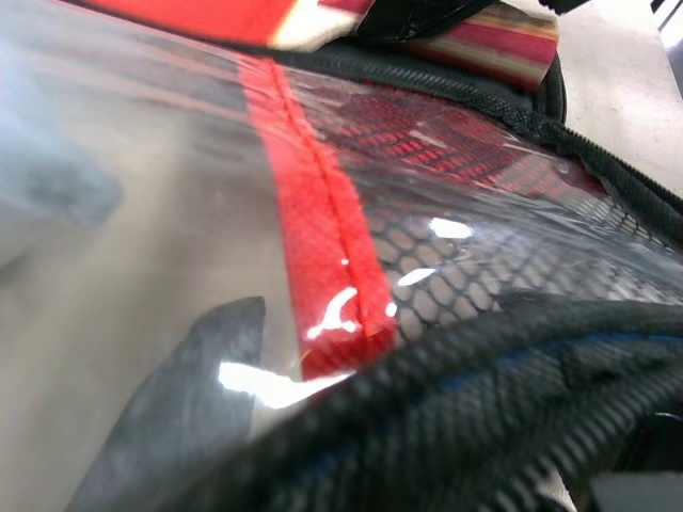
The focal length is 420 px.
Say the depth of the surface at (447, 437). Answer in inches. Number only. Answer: 3.8
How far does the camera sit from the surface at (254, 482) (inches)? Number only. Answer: 3.4
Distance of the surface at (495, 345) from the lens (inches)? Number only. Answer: 4.4
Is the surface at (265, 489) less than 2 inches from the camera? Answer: Nope
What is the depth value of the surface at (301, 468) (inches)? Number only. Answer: 3.5
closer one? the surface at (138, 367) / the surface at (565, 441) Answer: surface at (565, 441)
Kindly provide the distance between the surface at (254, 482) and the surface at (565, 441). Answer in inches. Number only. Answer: 2.9
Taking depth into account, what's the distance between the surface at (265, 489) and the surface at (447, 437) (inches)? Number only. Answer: 1.7
